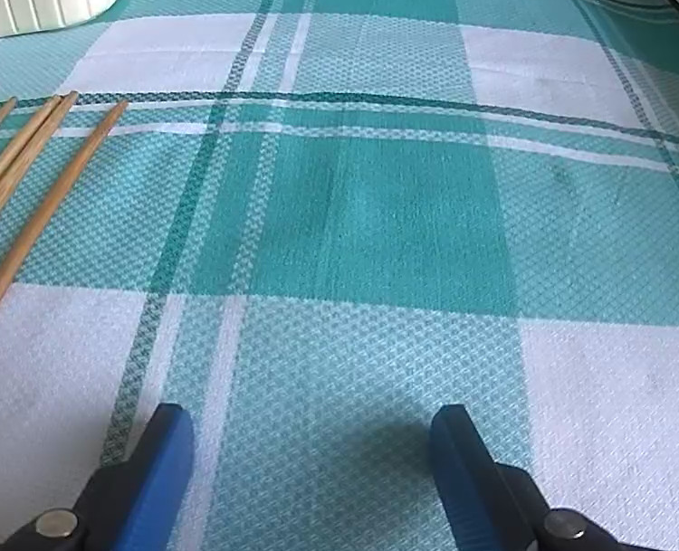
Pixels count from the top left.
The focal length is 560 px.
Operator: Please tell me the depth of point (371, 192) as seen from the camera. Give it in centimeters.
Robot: 17.4 cm.
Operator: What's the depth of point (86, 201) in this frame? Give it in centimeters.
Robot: 16.7 cm.
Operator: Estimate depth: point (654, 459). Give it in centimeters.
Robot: 12.0 cm.
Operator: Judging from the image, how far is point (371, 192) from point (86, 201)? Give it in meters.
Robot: 0.093 m.
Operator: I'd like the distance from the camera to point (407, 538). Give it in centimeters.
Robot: 10.9 cm.
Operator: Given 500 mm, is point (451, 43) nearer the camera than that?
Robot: Yes.
